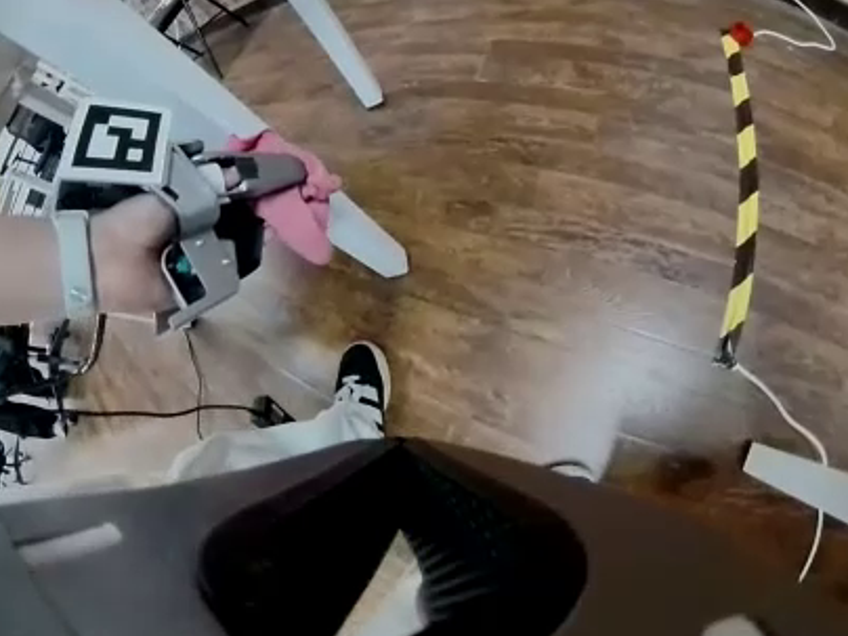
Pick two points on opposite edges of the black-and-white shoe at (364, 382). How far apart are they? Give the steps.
Real size ~ 10.3 cm
Endpoints: (336, 377), (390, 388)
Size in pixels = sqrt((390 - 336)**2 + (388 - 377)**2) = 55 px
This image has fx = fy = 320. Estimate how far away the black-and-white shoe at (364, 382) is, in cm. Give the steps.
Distance = focal length * real size / size in pixels = 320 * 10.3 / 55 = 59.9 cm
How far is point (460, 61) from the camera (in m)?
0.739
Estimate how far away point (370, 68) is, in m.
0.862
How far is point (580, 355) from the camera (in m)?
0.496
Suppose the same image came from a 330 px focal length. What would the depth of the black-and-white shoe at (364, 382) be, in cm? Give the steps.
Distance = focal length * real size / size in pixels = 330 * 10.3 / 55 = 61.8 cm
